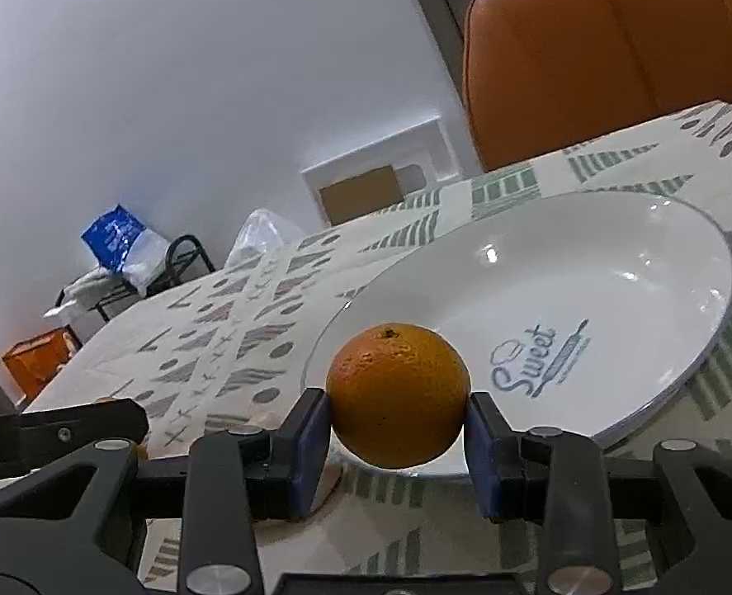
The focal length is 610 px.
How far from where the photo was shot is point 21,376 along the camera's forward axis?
2507 millimetres

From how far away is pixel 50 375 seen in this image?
2.439m

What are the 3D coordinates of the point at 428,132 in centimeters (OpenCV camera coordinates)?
(17.9, -47.6, 173.0)

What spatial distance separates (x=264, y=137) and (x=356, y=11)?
490 mm

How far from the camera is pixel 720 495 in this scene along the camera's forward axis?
2.98 inches

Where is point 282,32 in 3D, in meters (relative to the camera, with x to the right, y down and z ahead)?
(-0.253, -0.774, 1.684)

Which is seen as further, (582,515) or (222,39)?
(222,39)

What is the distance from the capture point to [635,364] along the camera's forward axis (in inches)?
9.76

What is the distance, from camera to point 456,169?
1762mm

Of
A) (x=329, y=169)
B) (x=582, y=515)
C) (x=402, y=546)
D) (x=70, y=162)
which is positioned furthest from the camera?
(x=70, y=162)

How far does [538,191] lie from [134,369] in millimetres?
374

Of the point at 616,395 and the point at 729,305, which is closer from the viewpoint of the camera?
the point at 729,305

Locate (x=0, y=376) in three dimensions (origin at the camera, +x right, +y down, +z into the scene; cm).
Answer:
(-177.9, 40.9, 260.2)

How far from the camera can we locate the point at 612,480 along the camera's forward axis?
88 mm

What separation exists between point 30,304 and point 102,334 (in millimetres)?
2136

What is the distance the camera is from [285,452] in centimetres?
10.0

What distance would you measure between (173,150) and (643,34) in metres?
1.625

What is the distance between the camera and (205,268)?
2.117m

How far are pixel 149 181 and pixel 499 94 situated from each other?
5.349ft

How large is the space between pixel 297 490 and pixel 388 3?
1713 millimetres

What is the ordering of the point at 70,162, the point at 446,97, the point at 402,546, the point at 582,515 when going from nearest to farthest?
the point at 582,515, the point at 402,546, the point at 446,97, the point at 70,162

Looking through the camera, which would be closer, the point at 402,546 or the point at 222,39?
the point at 402,546

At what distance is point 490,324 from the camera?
32.9 centimetres
